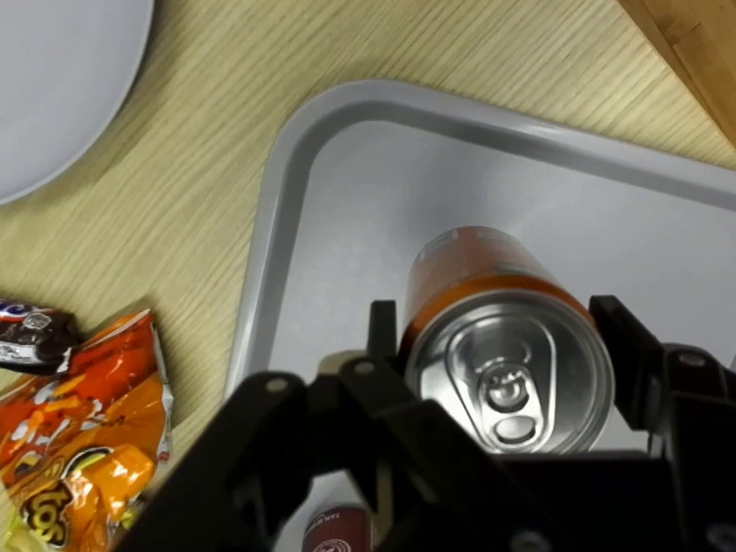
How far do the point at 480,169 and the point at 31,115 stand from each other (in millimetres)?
226

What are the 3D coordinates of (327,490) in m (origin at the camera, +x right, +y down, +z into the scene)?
(-0.025, 0.137, 0.361)

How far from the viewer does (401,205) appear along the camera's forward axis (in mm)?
297

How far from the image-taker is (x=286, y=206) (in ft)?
0.95

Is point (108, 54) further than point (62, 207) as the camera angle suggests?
No

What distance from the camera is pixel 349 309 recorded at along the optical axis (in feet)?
1.04

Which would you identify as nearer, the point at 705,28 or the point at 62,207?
the point at 62,207

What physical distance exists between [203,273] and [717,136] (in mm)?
284

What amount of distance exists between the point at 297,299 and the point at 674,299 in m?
0.21

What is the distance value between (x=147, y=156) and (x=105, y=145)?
0.070 feet

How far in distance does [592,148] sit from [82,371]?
0.29 metres

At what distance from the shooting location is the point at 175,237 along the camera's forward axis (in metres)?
0.31

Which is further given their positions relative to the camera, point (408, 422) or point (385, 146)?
point (385, 146)

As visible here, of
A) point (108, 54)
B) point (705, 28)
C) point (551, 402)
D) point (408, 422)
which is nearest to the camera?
point (408, 422)

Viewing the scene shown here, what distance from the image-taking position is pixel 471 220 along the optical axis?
0.980 ft

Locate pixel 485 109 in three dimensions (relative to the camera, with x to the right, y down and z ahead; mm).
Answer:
(57, -80, 266)

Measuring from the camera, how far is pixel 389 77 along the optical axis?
27.9 centimetres

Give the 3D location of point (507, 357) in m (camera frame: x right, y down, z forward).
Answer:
(0.036, 0.021, 0.144)

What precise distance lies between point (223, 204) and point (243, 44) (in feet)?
0.27

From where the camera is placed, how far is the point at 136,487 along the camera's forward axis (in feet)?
0.97

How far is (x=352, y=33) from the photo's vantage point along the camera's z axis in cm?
27.2

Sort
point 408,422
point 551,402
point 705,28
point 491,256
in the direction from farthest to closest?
point 705,28, point 491,256, point 551,402, point 408,422

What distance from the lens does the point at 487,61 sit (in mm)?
275
